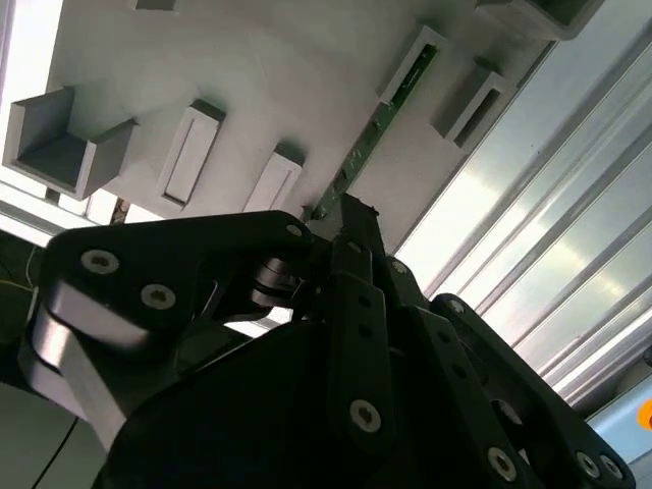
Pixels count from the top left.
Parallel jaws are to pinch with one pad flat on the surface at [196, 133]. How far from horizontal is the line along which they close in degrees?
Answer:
83
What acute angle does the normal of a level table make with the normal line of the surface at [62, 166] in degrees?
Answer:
81
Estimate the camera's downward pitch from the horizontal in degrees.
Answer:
61
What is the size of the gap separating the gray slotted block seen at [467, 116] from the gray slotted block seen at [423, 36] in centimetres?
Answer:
2.3
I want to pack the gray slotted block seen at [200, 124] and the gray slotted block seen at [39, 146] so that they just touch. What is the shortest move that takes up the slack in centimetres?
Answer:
2.0
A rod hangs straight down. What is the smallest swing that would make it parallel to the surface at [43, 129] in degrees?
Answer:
3
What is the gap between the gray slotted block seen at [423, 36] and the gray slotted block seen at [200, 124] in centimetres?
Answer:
7.7
